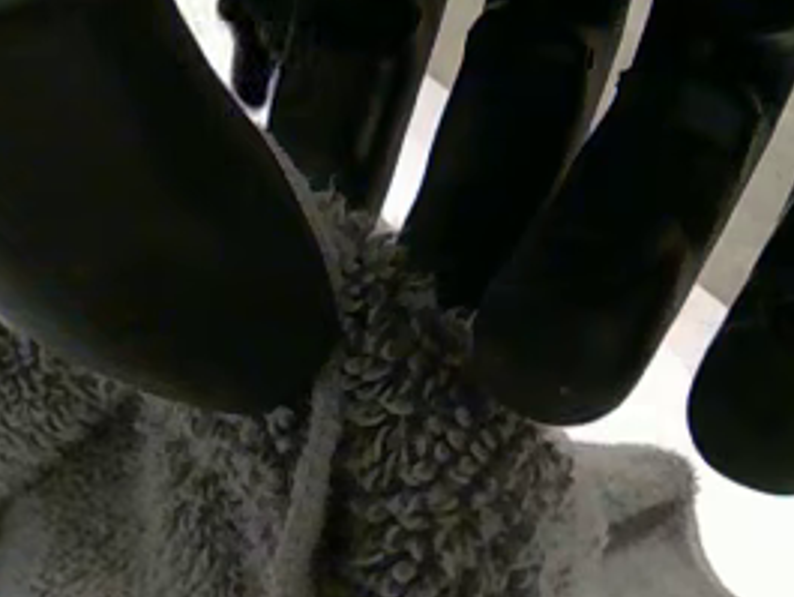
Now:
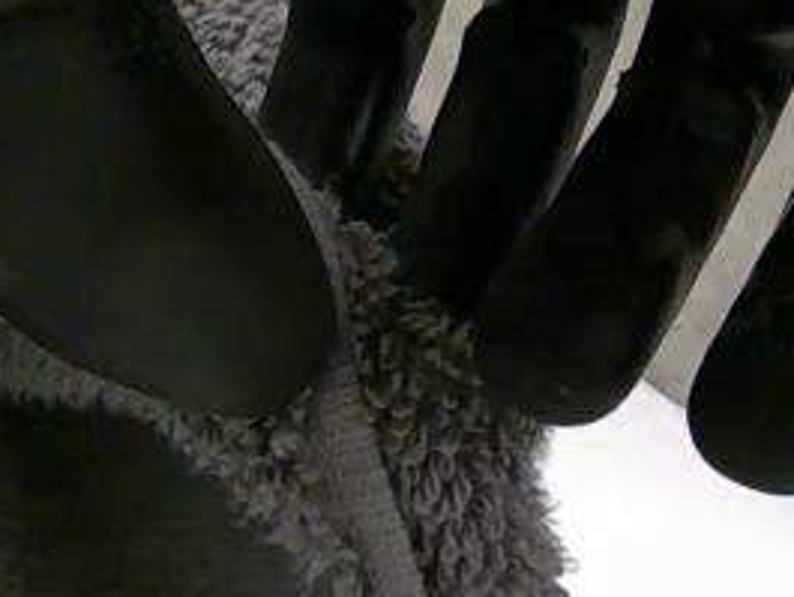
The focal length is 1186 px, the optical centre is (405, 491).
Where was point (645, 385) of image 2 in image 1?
hidden
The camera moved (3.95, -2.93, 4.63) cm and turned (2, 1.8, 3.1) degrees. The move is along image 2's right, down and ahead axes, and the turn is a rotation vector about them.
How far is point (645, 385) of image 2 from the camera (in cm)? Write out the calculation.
In image 1: hidden, so can't triangulate
Depth ~ 72.8 cm
